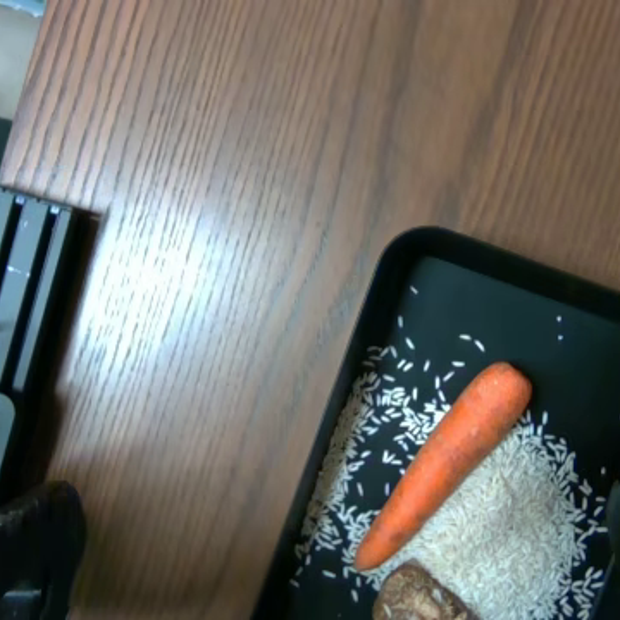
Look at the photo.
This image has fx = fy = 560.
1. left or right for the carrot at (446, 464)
right
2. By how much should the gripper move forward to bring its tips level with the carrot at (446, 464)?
0.151m
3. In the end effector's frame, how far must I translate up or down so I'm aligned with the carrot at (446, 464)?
down: 0.124m
